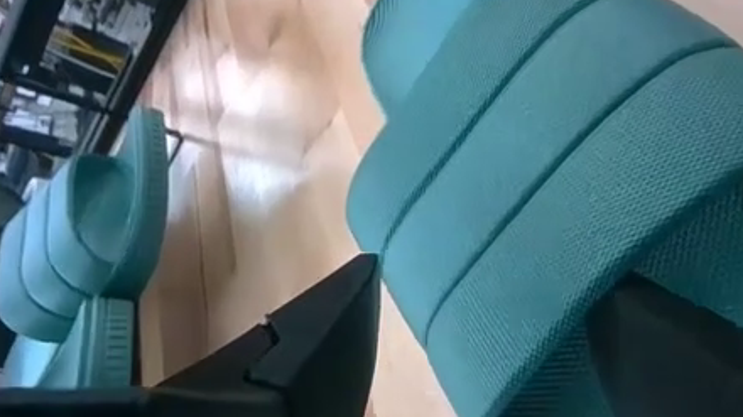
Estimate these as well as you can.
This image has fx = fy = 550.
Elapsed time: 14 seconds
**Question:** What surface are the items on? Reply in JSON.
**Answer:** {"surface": "shiny, light wood-like surface"}

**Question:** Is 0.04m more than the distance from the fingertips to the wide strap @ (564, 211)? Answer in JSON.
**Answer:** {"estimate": true}

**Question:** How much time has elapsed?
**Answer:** 14 seconds

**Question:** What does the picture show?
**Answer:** A close view from a gripper with dark fingers shows teal slippers with wide ridged straps on a shiny, light wood-like surface, with a cluttered area beyond a dark frame at the upper left.

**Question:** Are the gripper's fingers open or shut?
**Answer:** Open

